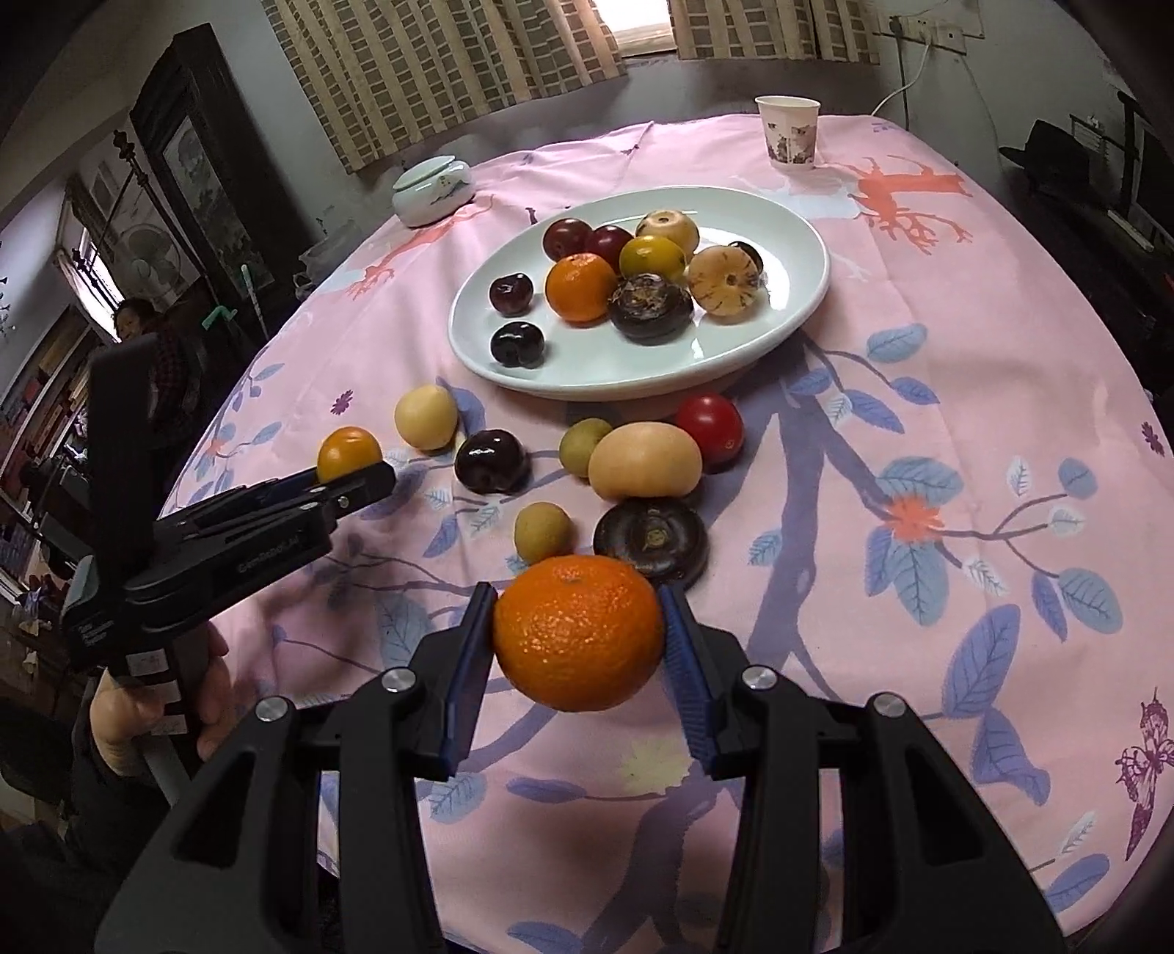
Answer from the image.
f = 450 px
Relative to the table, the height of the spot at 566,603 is 70 mm.
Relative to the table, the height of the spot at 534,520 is 19 mm.
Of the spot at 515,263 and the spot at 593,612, the spot at 515,263 is lower.
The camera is 166 mm above the table.
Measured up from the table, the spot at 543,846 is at 24 mm.
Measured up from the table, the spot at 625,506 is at 18 mm.
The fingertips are 45 mm off the table.
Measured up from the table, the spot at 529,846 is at 24 mm.
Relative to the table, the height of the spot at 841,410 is 0 mm.
